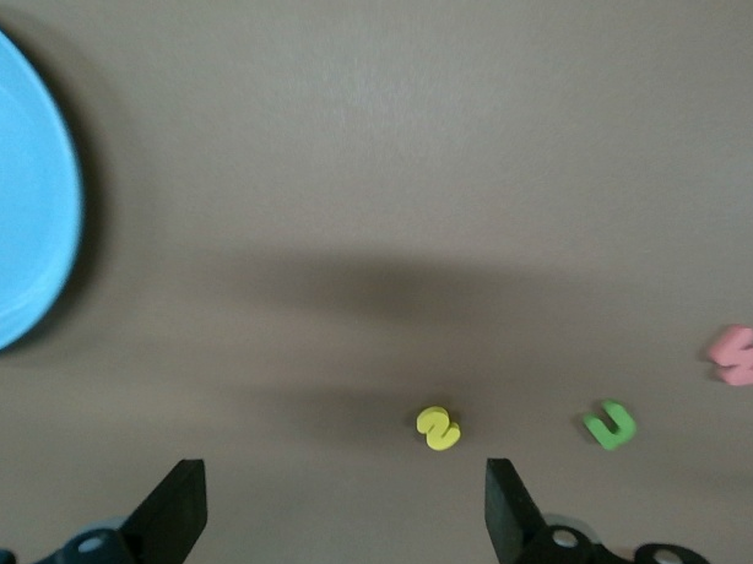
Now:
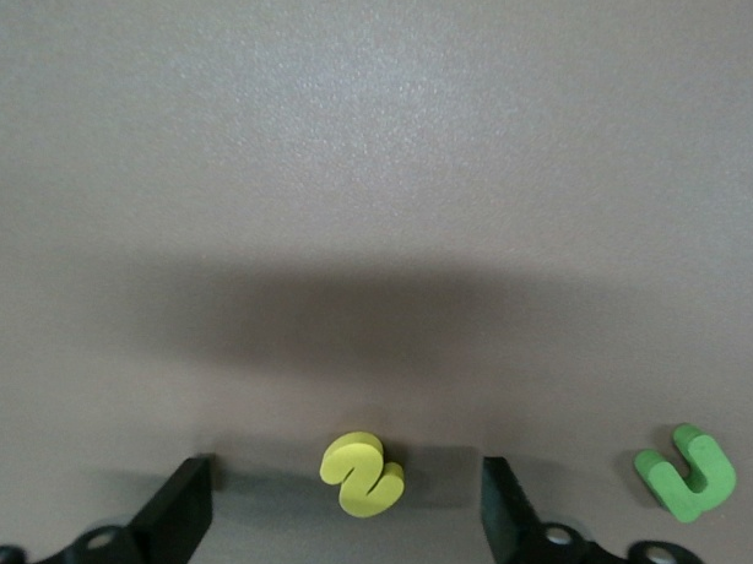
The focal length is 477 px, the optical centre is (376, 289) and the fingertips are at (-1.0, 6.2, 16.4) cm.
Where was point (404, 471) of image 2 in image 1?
[459, 426]
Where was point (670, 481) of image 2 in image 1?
[600, 428]
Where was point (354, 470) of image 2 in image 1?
[434, 426]
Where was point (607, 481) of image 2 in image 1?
[566, 429]
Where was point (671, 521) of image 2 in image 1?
[602, 450]
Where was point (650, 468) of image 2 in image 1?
[590, 422]
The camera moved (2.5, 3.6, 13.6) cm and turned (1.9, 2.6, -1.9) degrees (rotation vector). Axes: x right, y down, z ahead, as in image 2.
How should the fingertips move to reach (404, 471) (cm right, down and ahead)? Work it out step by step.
Match in image 1: (459, 426)
Lens distortion: small
Without the rotation = (459, 426) rotated by (-1.9, -2.6, 1.9) degrees = (433, 445)
Shift in x = 433 - 404 = 29 px
Pixels from centre = 433 - 376 = 57 px
Depth = (focal length * move right - pixels from centre * move ahead) / shift = (477 * 2.5 - 57 * 13.6) / 29 = (1192.5 - 775.2) / 29 = 417.3 / 29 = 14.4 cm
Right of the camera = (x - centre x) * depth / focal length = (404 - 376) * 14.4 / 477 = 0.8 cm
Down from the camera = (y - centre y) * depth / focal length = (471 - 289) * 14.4 / 477 = 5.5 cm
From the fingertips = (right, down, depth) - fingertips = (0.8, 5.5, 14.4) - (-1.0, 6.2, 16.4) = (1.8, -0.7, -2.0) cm
Between the fingers? yes
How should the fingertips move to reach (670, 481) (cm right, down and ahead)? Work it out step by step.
Match in image 1: (600, 428)
Lens distortion: small
Without the rotation = (600, 428) rotated by (-1.9, -2.6, 1.9) degrees = (571, 449)
Shift in x = 571 - 670 = -99 px
Pixels from centre = 571 - 376 = 195 px
Depth = (focal length * move right - pixels from centre * move ahead) / shift = (477 * 2.5 - 195 * 13.6) / (-99) = (1192.5 - 2652) / (-99) = -1459.5 / (-99) = 14.7 cm
Right of the camera: about 9.2 cm
Down from the camera: about 6.0 cm
From the fingertips = (right, down, depth) - fingertips = (9.2, 6.0, 14.7) - (-1.0, 6.2, 16.4) = (10.2, -0.2, -1.7) cm
Between the fingers? no
